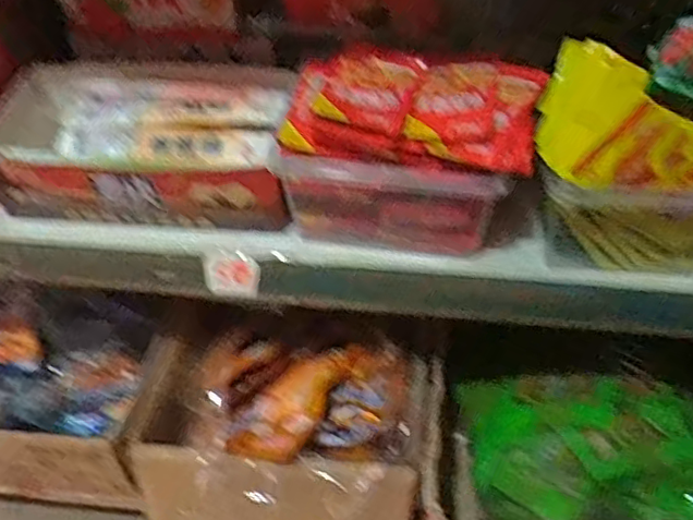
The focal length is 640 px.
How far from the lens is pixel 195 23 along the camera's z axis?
24.56 inches

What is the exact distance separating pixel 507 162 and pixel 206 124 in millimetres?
265

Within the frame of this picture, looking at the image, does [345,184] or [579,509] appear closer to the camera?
[345,184]

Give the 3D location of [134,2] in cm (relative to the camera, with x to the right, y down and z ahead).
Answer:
(-20.2, -24.6, 61.0)

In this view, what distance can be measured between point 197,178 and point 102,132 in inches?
4.38

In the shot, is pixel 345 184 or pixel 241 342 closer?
pixel 345 184

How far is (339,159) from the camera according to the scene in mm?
470

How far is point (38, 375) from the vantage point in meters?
0.730

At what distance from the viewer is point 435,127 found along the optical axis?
0.470m

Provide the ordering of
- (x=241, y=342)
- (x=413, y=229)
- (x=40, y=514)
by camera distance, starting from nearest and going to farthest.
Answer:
(x=413, y=229), (x=241, y=342), (x=40, y=514)

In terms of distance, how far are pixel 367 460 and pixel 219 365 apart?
0.560ft

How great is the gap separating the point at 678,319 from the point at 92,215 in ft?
1.633

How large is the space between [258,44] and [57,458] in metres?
0.452

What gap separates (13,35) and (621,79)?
54.0cm

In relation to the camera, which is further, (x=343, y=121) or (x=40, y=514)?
(x=40, y=514)

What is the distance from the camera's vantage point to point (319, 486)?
1.876 feet

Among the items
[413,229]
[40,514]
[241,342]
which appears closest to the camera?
[413,229]

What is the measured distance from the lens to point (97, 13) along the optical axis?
2.035ft

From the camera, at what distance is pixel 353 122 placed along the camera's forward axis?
0.461m

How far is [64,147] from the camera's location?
0.567 meters

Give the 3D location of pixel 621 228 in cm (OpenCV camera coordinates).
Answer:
(21.0, -2.4, 48.3)

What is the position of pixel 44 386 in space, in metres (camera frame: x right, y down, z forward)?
(-0.347, 0.145, 0.738)

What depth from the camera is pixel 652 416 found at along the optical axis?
1.962 ft
